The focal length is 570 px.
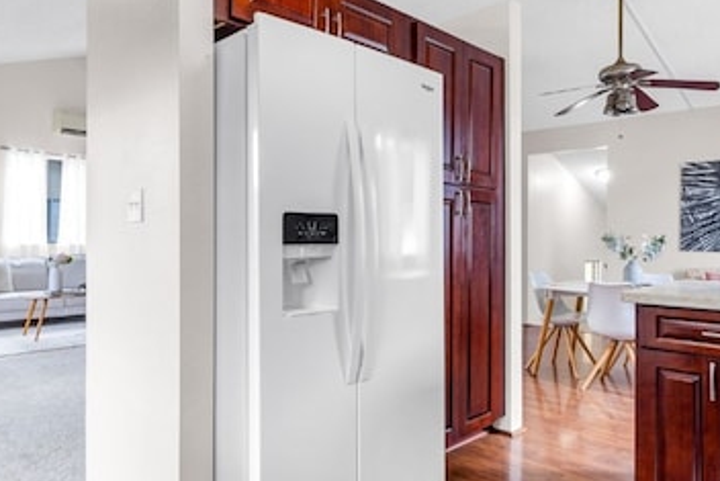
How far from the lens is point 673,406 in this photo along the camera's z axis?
2133mm

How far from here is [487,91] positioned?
3200mm

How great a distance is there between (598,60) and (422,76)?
11.9 feet

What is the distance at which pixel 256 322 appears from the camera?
173cm

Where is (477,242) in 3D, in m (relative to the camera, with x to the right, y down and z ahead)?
(0.63, 0.01, 3.07)

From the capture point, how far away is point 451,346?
9.35 feet

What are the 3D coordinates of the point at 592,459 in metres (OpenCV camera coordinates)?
(1.18, 1.11, 2.87)

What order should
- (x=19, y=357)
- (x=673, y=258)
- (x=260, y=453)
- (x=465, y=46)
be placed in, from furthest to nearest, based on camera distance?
(x=673, y=258) > (x=19, y=357) > (x=465, y=46) > (x=260, y=453)

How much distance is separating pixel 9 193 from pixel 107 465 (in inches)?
244

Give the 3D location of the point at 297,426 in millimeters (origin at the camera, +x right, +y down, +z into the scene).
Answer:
(-198, 592, 1811)

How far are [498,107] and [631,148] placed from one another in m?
3.94

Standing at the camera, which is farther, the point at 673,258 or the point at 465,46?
the point at 673,258

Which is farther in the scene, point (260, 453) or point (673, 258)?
point (673, 258)

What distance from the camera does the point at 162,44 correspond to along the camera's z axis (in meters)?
1.85

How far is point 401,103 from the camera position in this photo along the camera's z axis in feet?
7.07

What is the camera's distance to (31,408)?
3664 mm

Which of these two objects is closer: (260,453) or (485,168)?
(260,453)

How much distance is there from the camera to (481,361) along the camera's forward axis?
10.0 feet

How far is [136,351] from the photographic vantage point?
1.99 m

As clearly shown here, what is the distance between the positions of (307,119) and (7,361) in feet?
14.7

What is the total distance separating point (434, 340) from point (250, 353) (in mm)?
858

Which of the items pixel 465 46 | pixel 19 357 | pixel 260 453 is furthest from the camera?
pixel 19 357

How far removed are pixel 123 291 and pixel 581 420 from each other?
2.78 metres
